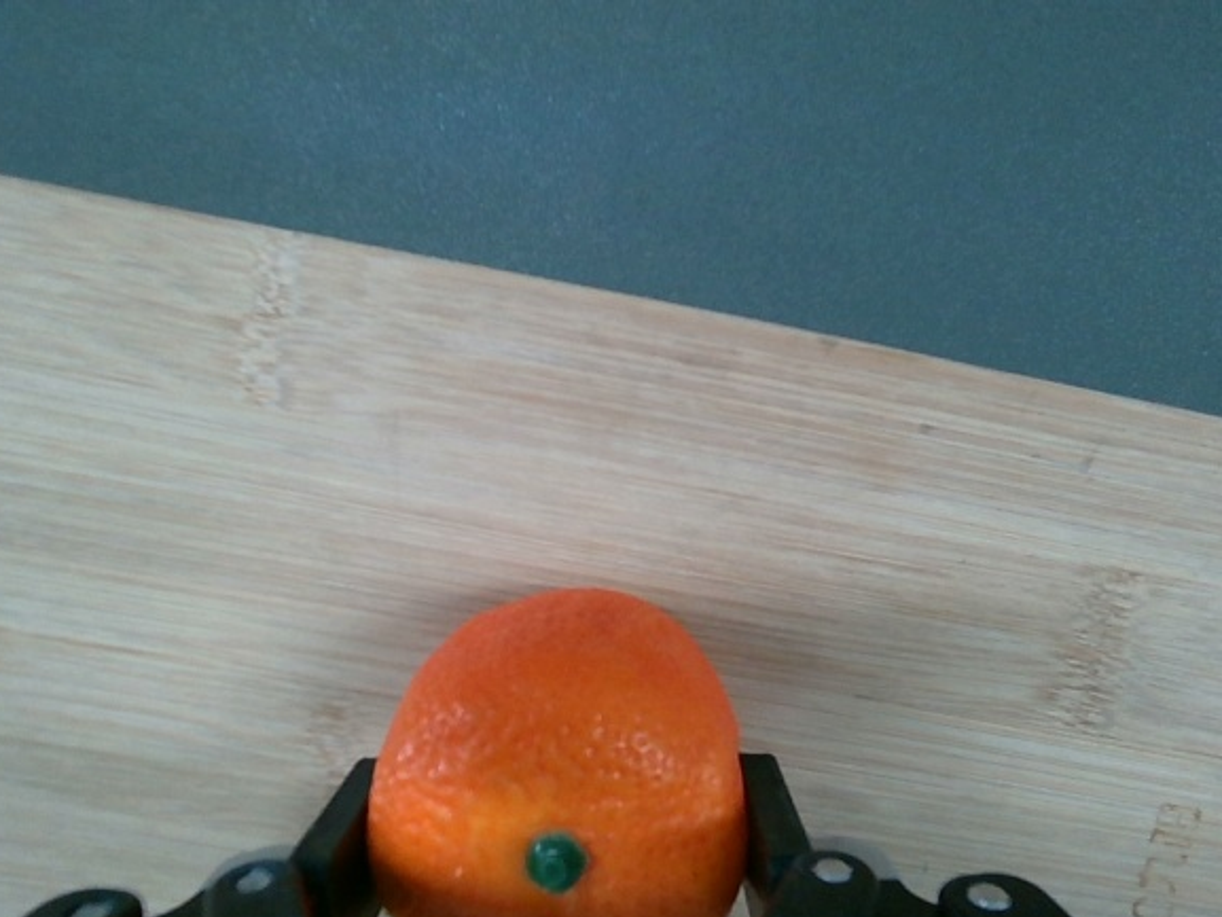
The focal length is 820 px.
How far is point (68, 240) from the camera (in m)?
0.161
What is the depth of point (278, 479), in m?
0.168
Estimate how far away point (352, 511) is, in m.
0.169
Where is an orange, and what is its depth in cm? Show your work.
Position in the image: (560, 810)
Edges: (371, 797), (742, 797)
Size in the image = 742 - 371 = 371 px
True size ≈ 6.0 cm
Distance from the camera = focal length × true size / size in the image = 820 × 6.0 / 371 = 13.3 cm
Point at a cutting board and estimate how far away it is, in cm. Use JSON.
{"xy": [244, 456], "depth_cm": 16.7}
